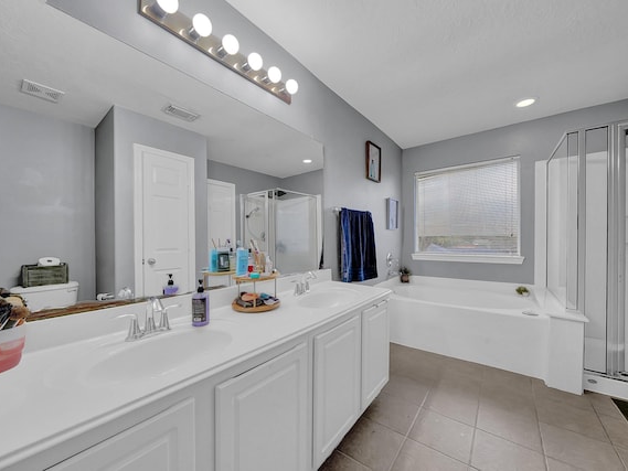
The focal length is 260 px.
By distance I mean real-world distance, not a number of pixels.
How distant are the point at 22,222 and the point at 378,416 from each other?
6.36ft

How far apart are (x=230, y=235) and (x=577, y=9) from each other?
7.46 ft

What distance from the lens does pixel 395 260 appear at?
134 inches

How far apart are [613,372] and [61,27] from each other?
3640 mm

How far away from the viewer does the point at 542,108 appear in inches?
97.4

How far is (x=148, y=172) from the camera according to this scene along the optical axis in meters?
1.12

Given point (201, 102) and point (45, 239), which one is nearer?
point (45, 239)

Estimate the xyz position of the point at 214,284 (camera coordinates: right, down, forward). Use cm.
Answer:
(-51, 25, 136)

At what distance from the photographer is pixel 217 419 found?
0.76 metres

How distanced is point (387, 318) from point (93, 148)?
5.78 ft

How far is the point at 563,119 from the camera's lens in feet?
8.44

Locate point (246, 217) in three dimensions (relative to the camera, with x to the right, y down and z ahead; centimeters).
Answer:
(-39, -10, 154)

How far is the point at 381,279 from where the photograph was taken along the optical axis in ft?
10.1

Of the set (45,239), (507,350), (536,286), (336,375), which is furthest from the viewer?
(536,286)

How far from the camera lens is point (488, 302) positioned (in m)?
2.90

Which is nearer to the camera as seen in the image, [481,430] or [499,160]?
[481,430]

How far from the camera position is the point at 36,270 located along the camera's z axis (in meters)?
0.88

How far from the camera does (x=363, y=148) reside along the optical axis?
106 inches

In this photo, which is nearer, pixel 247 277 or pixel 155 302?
pixel 155 302

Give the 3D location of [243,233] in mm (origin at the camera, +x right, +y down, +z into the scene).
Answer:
(-406, -13, 1516)

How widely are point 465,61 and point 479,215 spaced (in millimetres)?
1821

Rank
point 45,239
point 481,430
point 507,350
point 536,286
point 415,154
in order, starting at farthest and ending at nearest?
point 415,154, point 536,286, point 507,350, point 481,430, point 45,239

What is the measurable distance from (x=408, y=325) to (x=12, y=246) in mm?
2732
